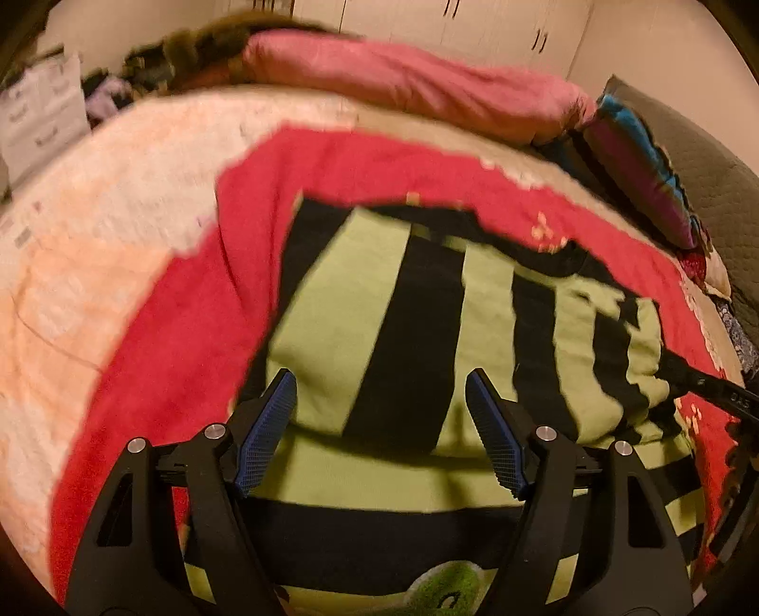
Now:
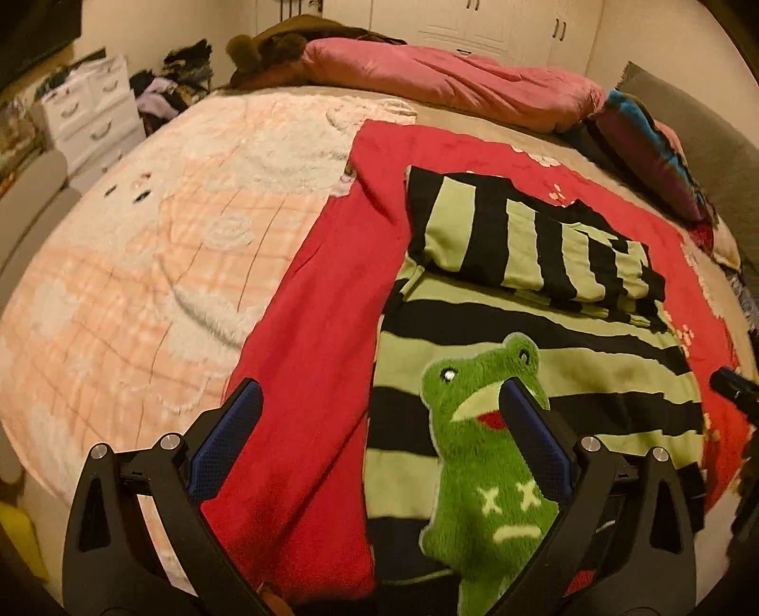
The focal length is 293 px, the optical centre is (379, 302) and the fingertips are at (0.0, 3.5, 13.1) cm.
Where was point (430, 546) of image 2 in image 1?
out of view
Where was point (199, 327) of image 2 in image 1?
[24, 457]
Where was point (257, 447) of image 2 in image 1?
out of view
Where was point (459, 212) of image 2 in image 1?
[362, 289]
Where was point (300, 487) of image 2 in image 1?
out of view
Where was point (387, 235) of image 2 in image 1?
[227, 339]
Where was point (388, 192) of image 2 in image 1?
[253, 243]
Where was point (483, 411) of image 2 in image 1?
out of view
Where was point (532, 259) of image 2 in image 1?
[503, 377]
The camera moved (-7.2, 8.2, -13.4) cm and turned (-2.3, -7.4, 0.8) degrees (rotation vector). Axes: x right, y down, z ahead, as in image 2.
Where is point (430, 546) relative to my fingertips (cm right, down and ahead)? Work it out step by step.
In image 1: out of view, so can't triangulate
Depth by eye ≈ 11.9 cm
Right of the camera ≈ 2.8 cm
Down from the camera ≈ 13.7 cm
From the fingertips = (right, down, depth) - fingertips = (2.8, 13.7, 11.9) - (0.0, 3.5, 13.1) = (2.8, 10.2, -1.2) cm
Between the fingers? no
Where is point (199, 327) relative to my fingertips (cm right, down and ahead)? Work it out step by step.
In image 1: (24, 457)
Lens distortion: too large to triangulate
Depth by eye ≈ 21.7 cm
Right of the camera ≈ -15.5 cm
Down from the camera ≈ 2.2 cm
From the fingertips = (right, down, depth) - fingertips = (-15.5, 2.2, 21.7) - (0.0, 3.5, 13.1) = (-15.5, -1.3, 8.6) cm
Between the fingers? no
